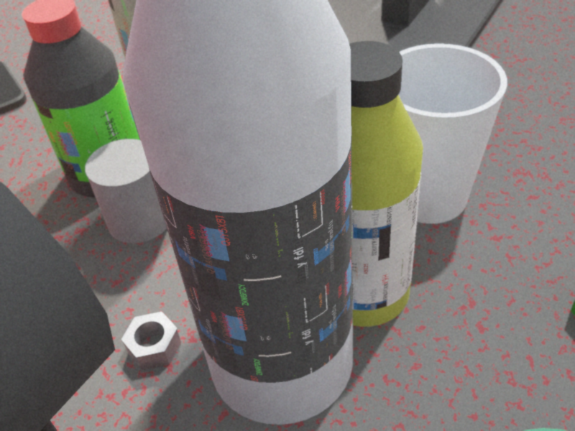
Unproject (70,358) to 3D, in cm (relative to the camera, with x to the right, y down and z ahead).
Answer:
(-4.3, 2.8, 13.1)

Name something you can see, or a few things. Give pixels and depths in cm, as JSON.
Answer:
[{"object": "cylinder", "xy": [126, 191], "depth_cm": 39.0}, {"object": "nut", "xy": [148, 330], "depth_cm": 36.6}]

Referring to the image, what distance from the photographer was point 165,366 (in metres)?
0.356

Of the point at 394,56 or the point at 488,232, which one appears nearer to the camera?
the point at 394,56

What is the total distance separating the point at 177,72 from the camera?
192 mm

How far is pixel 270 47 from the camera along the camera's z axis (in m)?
0.189

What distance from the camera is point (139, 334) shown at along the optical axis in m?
0.362

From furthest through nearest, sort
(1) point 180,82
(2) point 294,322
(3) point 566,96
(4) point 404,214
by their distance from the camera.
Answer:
(3) point 566,96
(4) point 404,214
(2) point 294,322
(1) point 180,82

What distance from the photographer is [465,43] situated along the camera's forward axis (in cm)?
53.4

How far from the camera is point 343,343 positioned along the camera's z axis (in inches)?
12.18

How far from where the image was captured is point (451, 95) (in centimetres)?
40.4

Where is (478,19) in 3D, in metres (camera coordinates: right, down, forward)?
(0.160, -0.165, 0.558)

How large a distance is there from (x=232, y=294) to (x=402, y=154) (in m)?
0.097

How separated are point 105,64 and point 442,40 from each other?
0.912ft

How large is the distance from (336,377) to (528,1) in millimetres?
427

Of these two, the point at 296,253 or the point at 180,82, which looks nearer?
the point at 180,82

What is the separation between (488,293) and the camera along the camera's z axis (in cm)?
37.3

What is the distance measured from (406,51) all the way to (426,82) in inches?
1.04
